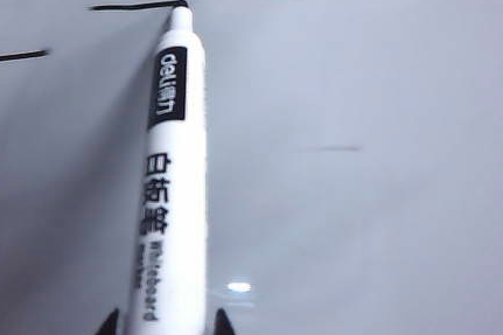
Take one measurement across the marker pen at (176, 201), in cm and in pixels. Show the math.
Physical size ≈ 1.4 cm
Endpoints: (140, 198), (205, 205)
Apparent size = √((205 − 140)² + (205 − 198)²) = 65 px
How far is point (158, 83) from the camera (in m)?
0.141
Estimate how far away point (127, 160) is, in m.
0.229
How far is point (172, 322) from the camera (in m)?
0.092
